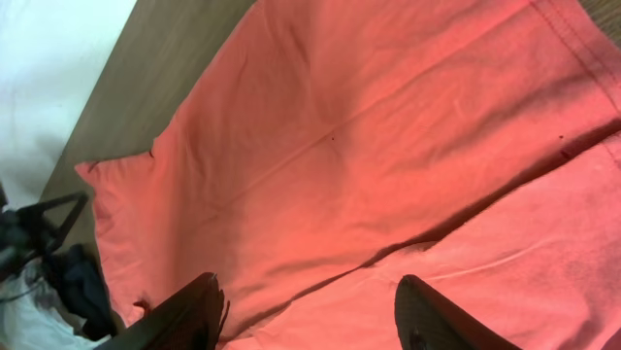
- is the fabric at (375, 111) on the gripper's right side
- Yes
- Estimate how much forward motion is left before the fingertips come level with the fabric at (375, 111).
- About 17.0 centimeters
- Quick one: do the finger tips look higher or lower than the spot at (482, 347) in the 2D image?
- Higher
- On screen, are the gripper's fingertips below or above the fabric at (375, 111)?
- Below
